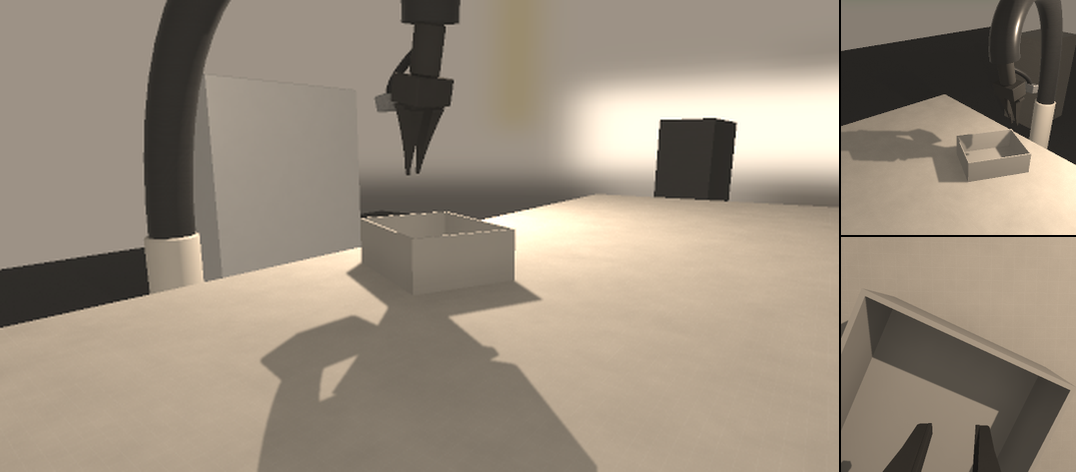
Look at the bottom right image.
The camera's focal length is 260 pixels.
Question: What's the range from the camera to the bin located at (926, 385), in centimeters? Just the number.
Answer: 22.9

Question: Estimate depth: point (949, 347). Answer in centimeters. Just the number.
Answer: 22.3

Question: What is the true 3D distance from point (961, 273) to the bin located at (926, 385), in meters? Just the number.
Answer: 0.102

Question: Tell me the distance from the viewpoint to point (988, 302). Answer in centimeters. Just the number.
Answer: 21.9

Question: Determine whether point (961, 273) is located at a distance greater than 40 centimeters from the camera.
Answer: no

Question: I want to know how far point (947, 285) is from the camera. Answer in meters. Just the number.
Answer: 0.219

